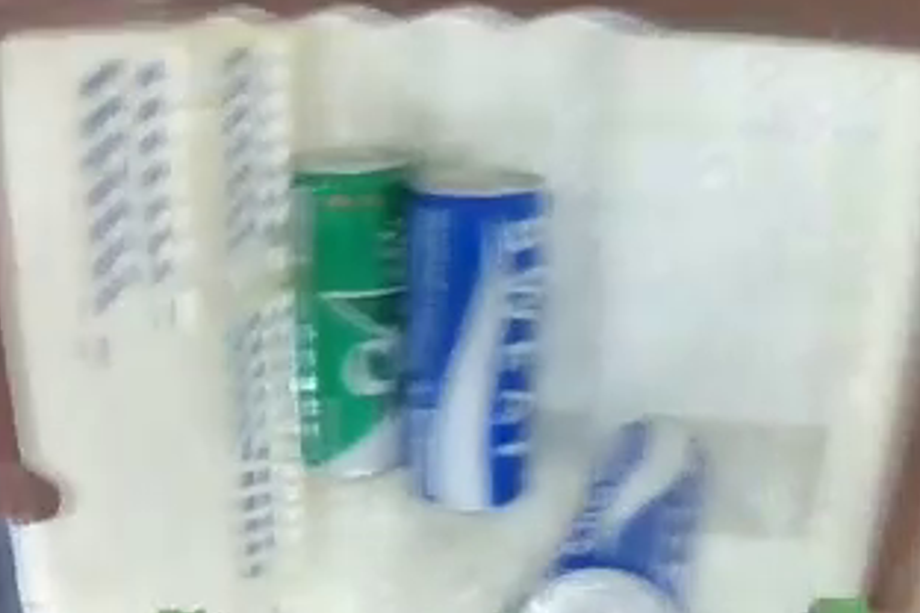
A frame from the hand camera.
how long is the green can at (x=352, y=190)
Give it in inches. 5.1 inches
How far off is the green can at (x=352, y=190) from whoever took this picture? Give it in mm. 390 millimeters
